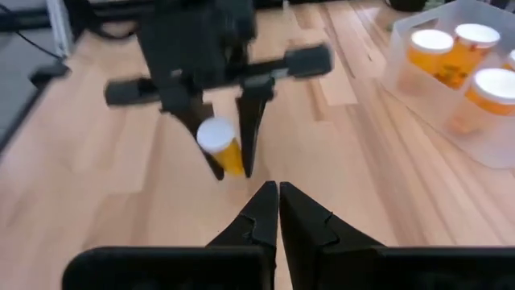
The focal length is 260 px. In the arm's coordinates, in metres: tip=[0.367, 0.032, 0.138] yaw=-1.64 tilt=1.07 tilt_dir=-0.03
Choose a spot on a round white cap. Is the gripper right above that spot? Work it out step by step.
Round white cap: pixel (215, 133)
Going straight down, the gripper lands at: (280, 278)
Error right in the picture: about -0.047 m
Error up in the picture: about 0.086 m
Picture right, in the arm's axes = (cos(yaw), sin(yaw)) = (cos(-1.64), sin(-1.64)) = (-0.069, -0.998)
Picture up, in the arm's axes = (-sin(yaw), cos(yaw)) = (0.998, -0.069)
Move = error right * picture right + error up * picture up = -0.047 * (-0.069, -0.998) + 0.086 * (0.998, -0.069) = (0.089, 0.041) m
Target = tip + move = (0.367, 0.032) + (0.089, 0.041) = (0.456, 0.073) m
Distance to move = sqrt(0.089^2 + 0.041^2) = 0.098 m
Lined up (within 0.02 m)? 0.098 >= 0.02, so no
